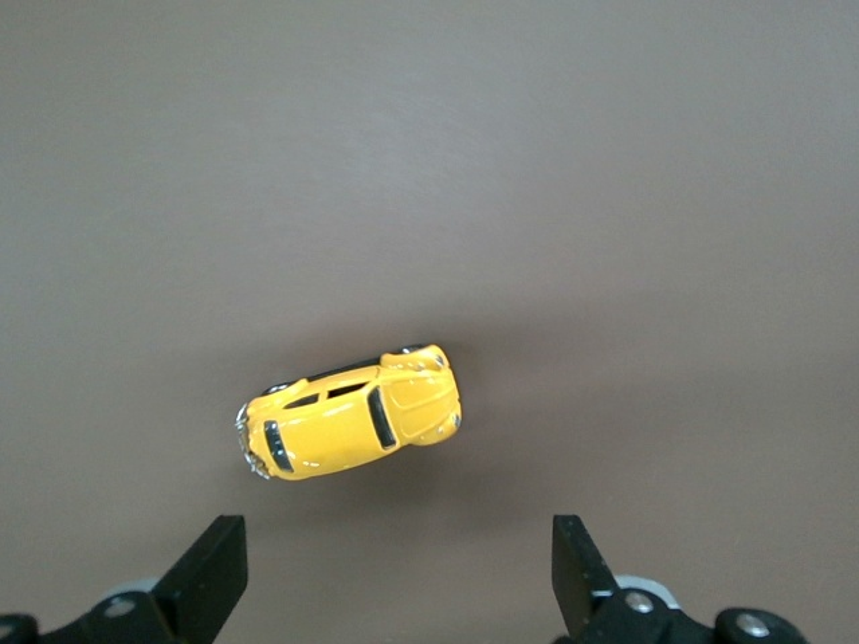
[request] Can I get the width of the yellow beetle car at (332, 421)? No need to be exact.
[reply] The span of the yellow beetle car at (332, 421) from edge to edge is 5 cm.
[request] How long is the yellow beetle car at (332, 421) in actual size? No need to be exact.
[reply] The maximum extent of the yellow beetle car at (332, 421) is roughly 11 cm.
